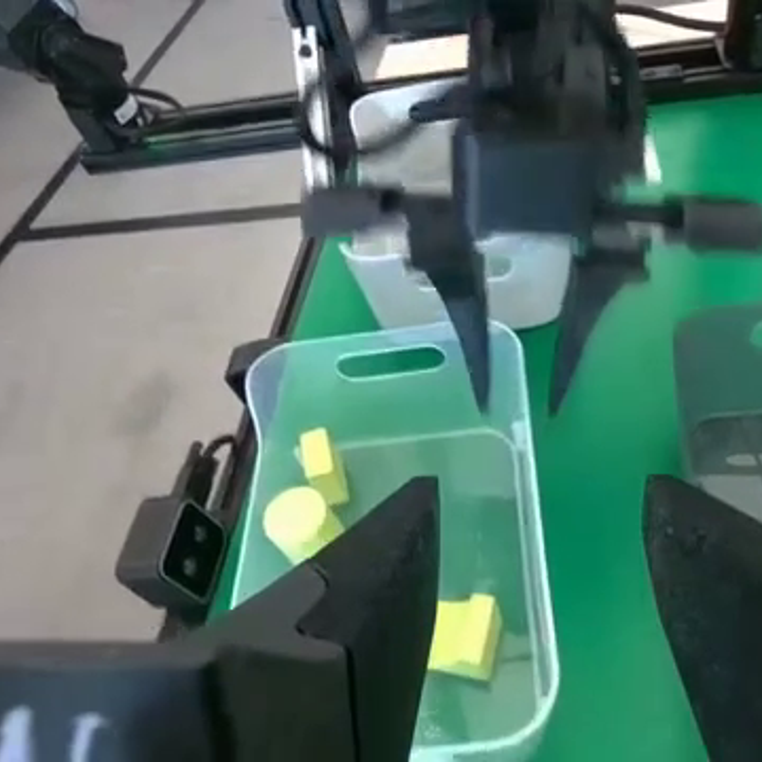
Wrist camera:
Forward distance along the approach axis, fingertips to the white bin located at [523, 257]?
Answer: I'd say 28.2 cm.
